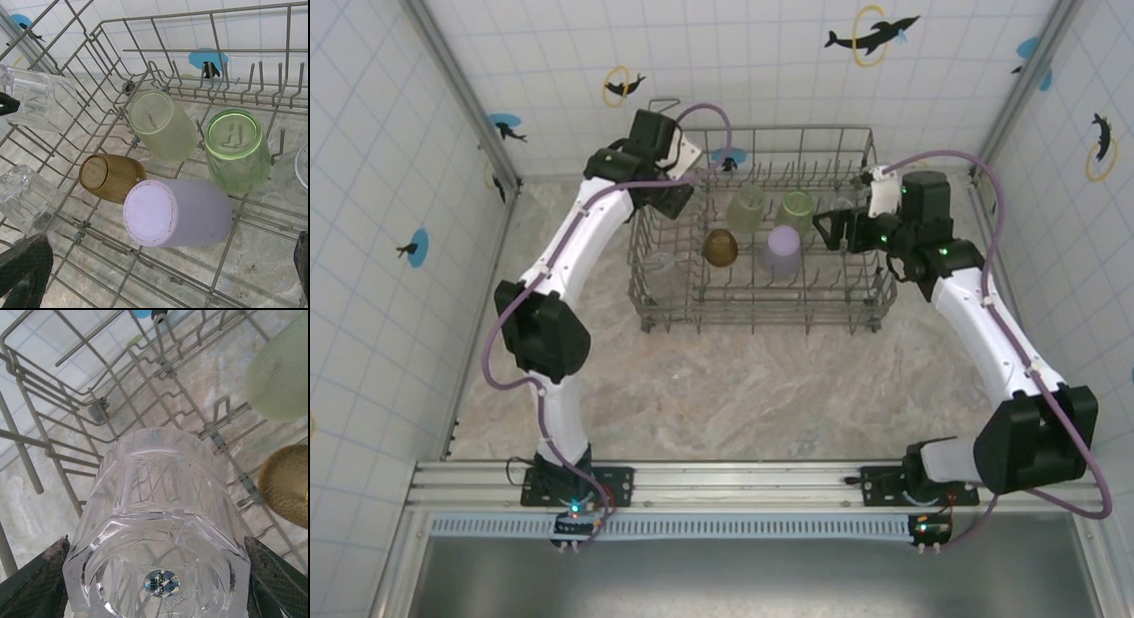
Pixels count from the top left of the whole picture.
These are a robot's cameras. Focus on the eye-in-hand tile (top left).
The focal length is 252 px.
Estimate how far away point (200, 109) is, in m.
0.494
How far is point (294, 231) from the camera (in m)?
0.297
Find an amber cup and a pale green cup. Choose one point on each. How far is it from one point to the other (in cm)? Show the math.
Amber cup: at (109, 178), depth ≈ 33.2 cm
Pale green cup: at (162, 125), depth ≈ 31.1 cm
Offset in the image plane ≈ 9.7 cm
Depth offset = 33.2 − 31.1 = 2.1 cm
Straight-line distance = √(offset in the image plane² + depth offset²) = √(9.7² + 2.1²) = 9.9 cm
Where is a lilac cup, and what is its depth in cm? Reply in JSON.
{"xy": [174, 211], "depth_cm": 22.5}
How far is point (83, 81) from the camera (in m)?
0.712
